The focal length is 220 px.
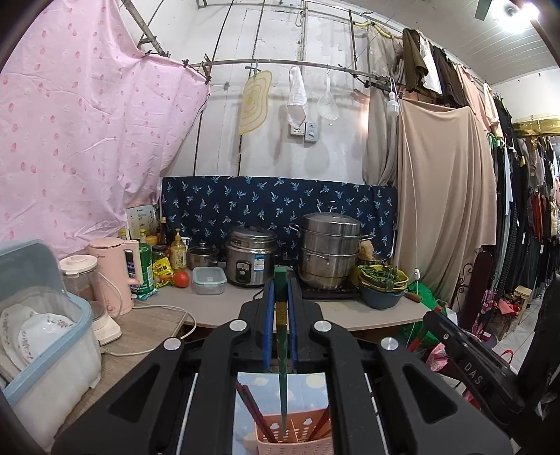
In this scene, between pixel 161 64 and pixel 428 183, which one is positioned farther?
pixel 428 183

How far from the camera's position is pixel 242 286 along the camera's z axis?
97.7 cm

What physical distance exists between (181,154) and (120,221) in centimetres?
61.3

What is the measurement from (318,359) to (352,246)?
0.880 meters

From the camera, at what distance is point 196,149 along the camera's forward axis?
1221 millimetres

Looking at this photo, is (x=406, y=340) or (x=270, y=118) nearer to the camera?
(x=406, y=340)

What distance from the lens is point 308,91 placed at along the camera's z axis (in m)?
1.222

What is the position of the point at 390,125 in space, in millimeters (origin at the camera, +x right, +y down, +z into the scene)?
(696, -640, 1125)

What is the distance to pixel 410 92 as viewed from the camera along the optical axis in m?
1.023

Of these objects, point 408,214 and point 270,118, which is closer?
point 408,214

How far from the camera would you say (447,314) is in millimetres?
935

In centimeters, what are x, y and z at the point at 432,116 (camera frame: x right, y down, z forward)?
(97.5, -70.8, 98.9)

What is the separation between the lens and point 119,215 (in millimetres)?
783

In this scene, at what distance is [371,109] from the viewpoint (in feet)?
3.900

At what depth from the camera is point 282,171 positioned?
129.3cm

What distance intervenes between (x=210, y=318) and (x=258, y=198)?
2.322ft

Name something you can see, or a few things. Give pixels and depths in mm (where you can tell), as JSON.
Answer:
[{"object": "blue-lidded dish box", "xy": [42, 336]}, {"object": "steel steamer pot", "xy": [331, 249], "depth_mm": 880}, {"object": "green chopstick", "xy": [281, 350]}, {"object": "counter", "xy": [224, 305], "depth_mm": 797}, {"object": "rice cooker", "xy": [250, 259], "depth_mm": 942}, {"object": "pink kettle", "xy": [116, 273], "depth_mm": 523}]

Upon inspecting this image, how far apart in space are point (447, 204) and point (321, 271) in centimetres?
96.9
